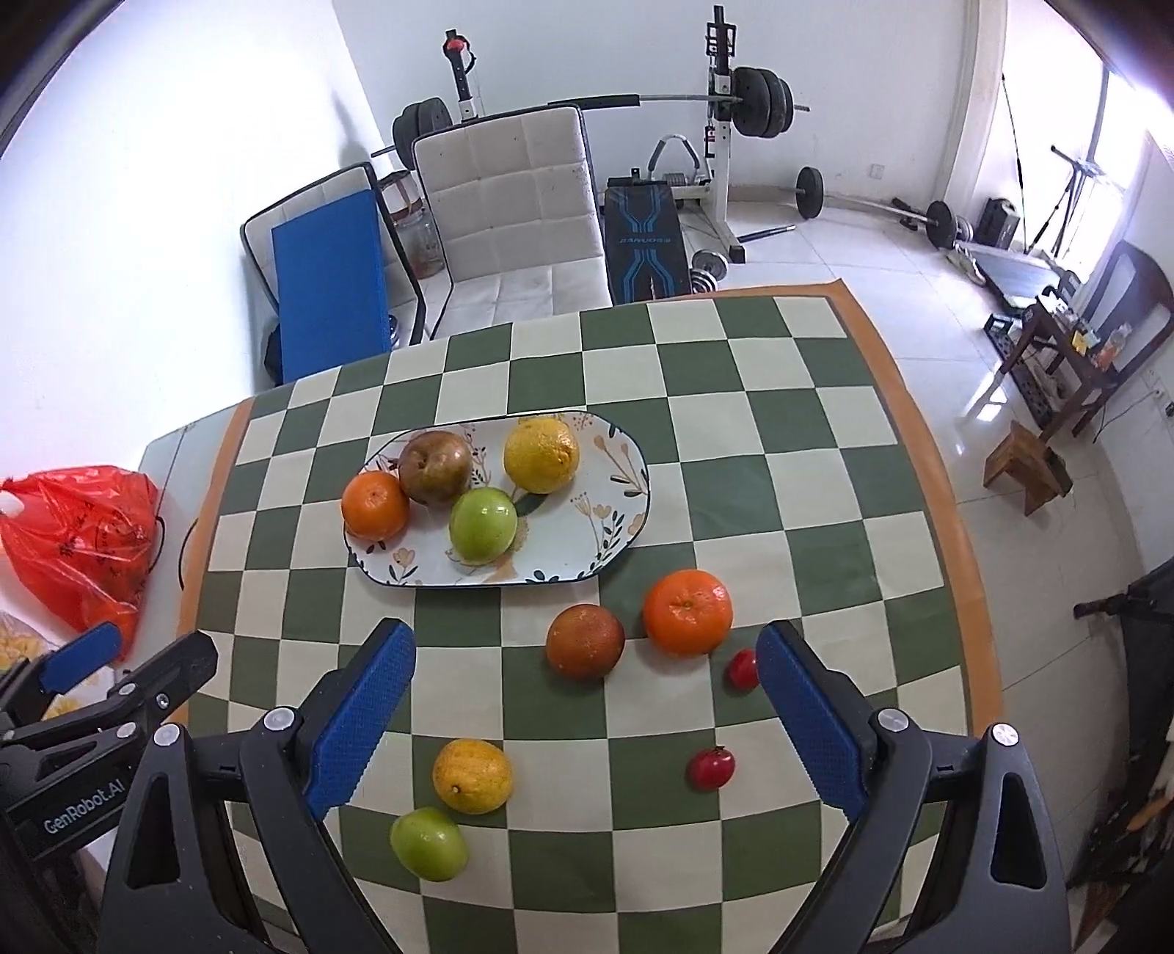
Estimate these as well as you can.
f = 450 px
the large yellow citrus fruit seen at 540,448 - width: 60 mm.
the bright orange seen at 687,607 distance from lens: 294 mm.
